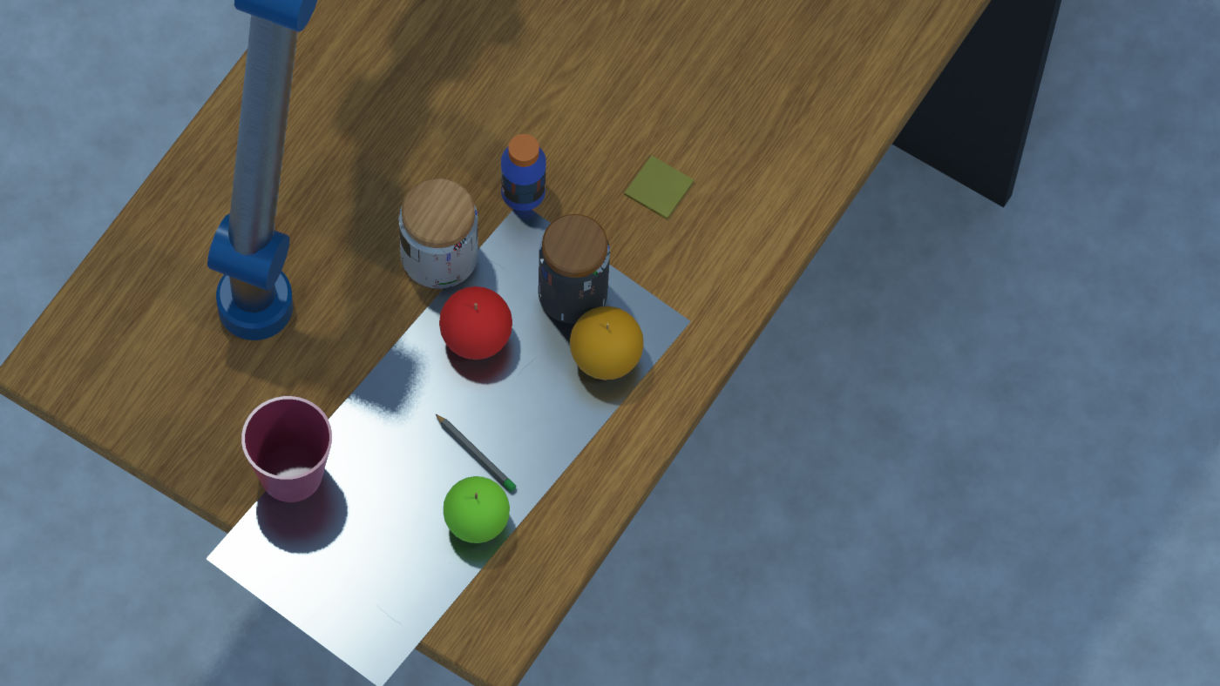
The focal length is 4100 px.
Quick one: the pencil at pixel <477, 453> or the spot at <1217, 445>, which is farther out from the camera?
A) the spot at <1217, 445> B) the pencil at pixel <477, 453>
A
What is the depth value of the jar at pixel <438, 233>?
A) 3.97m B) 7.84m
A
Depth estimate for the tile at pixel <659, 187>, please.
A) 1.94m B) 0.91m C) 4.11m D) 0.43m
C
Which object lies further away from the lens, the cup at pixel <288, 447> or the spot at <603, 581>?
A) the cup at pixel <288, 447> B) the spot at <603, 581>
B
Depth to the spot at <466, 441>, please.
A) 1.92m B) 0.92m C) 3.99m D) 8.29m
C
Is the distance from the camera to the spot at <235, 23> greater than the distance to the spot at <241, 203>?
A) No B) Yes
B
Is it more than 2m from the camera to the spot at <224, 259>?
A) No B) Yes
B
